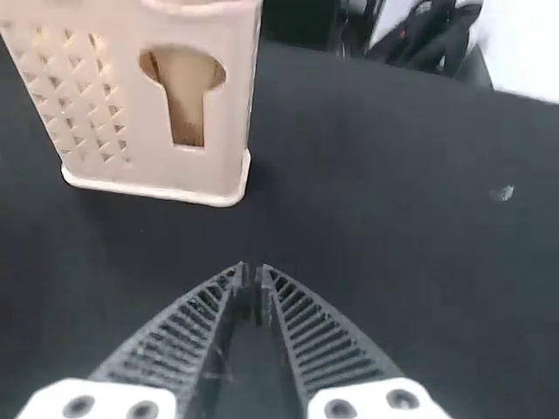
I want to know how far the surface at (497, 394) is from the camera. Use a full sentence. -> The surface at (497, 394) appears at a camera distance of 23.4 cm.
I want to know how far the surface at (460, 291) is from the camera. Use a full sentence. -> The surface at (460, 291) appears at a camera distance of 27.1 cm.
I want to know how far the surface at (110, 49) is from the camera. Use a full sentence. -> The surface at (110, 49) appears at a camera distance of 21.5 cm.
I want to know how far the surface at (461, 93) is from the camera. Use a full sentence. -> The surface at (461, 93) appears at a camera distance of 38.8 cm.
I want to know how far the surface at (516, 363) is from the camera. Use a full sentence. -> The surface at (516, 363) appears at a camera distance of 24.5 cm.
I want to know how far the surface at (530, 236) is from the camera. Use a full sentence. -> The surface at (530, 236) appears at a camera distance of 29.8 cm.
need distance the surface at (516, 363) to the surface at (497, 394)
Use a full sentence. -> The vector from the surface at (516, 363) to the surface at (497, 394) has a length of 2.5 cm.
